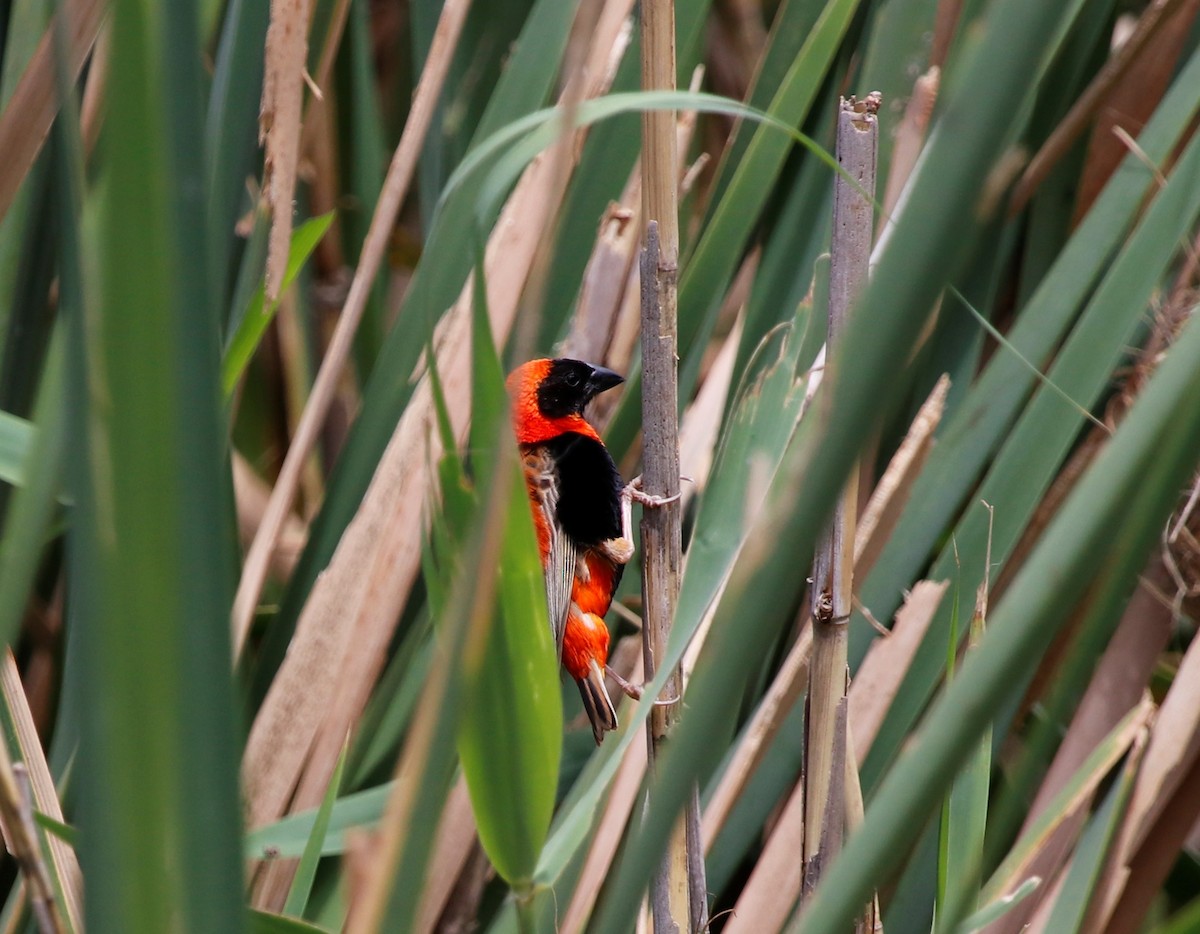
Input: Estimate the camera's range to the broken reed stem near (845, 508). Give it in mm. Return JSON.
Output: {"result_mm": 465}
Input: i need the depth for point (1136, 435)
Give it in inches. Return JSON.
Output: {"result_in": 12.4}
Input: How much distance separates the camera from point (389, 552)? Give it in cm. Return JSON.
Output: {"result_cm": 58.2}
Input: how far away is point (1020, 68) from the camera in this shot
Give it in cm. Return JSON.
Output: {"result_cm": 30.1}
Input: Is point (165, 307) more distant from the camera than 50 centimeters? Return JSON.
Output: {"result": false}
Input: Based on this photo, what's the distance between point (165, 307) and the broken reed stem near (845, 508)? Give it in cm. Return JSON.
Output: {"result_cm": 21.7}
